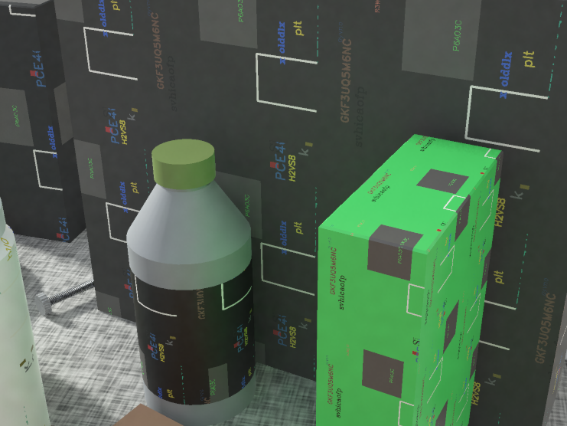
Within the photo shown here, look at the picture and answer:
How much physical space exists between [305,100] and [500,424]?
0.627 feet

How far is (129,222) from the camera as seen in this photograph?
0.479 metres

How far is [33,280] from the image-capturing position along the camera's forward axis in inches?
22.07

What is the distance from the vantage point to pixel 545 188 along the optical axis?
350 millimetres

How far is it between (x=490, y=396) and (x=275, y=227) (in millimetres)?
139

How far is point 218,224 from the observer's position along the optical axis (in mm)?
393

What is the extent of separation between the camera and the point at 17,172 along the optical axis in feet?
1.930

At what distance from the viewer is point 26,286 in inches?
21.81

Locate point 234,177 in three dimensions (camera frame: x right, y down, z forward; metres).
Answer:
(-0.026, -0.019, 0.428)

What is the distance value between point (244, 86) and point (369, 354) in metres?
0.160

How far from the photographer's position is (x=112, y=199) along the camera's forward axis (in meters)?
0.478

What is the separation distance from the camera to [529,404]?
0.402 m

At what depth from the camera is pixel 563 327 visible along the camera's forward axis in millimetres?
393

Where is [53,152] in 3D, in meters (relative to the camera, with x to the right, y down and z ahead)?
(-0.160, -0.042, 0.570)

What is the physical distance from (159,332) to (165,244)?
0.165 ft

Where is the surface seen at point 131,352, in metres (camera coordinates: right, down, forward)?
(-0.091, 0.083, 0.490)

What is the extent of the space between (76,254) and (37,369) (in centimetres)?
20.2

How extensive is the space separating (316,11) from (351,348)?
154mm
